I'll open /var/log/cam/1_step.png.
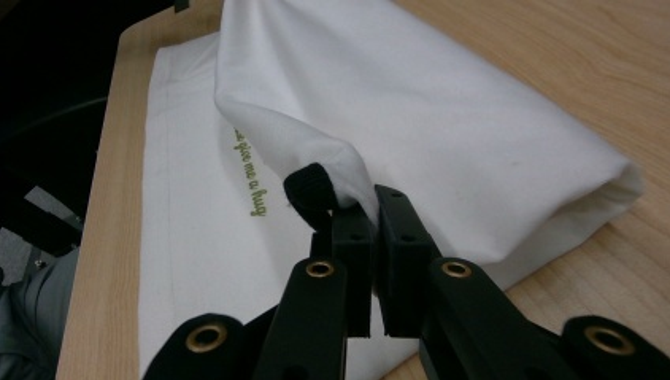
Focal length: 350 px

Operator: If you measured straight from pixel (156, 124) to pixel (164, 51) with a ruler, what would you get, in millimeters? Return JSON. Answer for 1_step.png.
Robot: {"estimate_mm": 141}
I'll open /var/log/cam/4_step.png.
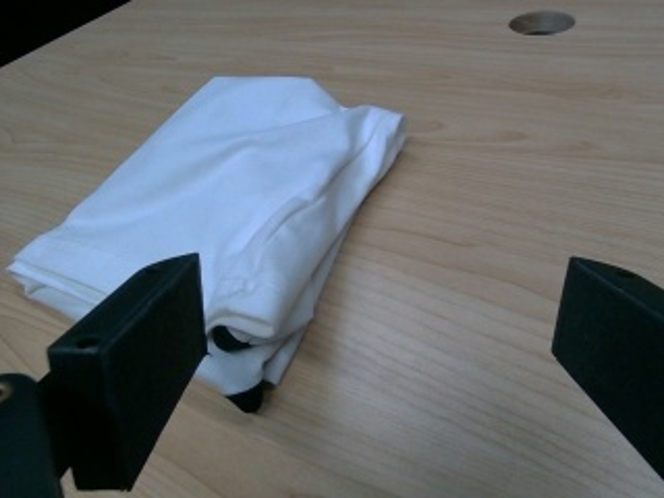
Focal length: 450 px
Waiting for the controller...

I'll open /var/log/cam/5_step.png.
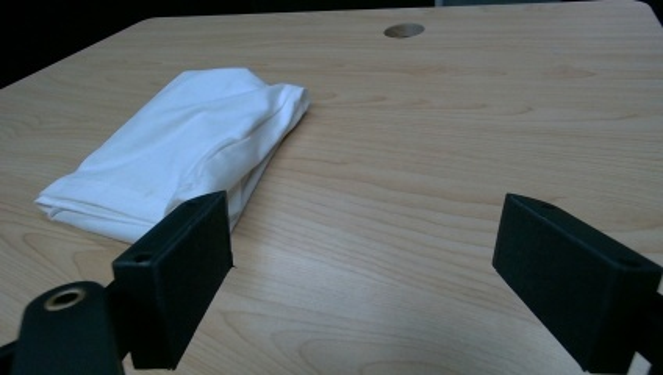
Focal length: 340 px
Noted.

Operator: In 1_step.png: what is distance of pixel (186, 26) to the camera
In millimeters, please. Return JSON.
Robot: {"estimate_mm": 398}
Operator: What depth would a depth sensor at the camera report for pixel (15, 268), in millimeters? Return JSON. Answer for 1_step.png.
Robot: {"estimate_mm": 1176}
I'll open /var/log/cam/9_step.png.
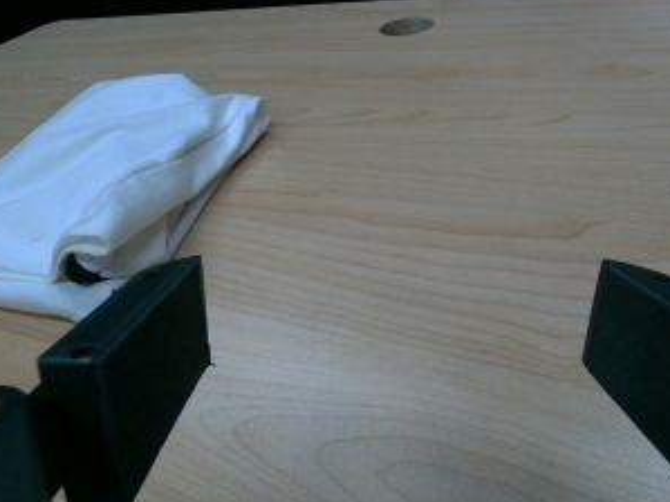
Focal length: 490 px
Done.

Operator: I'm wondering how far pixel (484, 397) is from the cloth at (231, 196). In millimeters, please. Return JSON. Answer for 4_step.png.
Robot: {"estimate_mm": 144}
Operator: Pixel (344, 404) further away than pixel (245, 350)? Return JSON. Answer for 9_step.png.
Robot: {"estimate": false}
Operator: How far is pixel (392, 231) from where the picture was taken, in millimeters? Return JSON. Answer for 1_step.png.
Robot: {"estimate_mm": 78}
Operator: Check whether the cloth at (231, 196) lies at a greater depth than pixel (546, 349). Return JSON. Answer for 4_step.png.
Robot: {"estimate": true}
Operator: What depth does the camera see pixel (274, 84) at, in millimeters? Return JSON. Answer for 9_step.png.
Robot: {"estimate_mm": 385}
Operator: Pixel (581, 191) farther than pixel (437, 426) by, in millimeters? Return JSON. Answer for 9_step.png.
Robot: {"estimate_mm": 72}
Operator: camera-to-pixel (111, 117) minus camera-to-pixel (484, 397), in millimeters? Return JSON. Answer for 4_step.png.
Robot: {"estimate_mm": 217}
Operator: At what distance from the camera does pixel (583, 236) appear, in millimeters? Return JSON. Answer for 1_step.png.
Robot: {"estimate_mm": 121}
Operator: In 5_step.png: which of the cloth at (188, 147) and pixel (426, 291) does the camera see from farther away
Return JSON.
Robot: {"estimate": "cloth at (188, 147)"}
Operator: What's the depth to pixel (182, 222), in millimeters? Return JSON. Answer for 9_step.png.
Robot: {"estimate_mm": 250}
